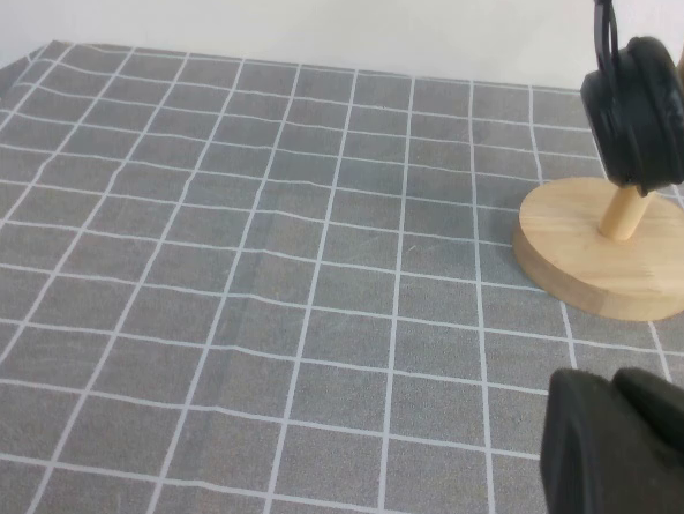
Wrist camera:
* **d(the surface at 160,101, the surface at 327,479) (inches):** 15.8
* **distance between the surface at 300,320 and the surface at 352,388 (inches):** 2.3
* **camera-to-surface at 300,320 distance (inches):** 16.2
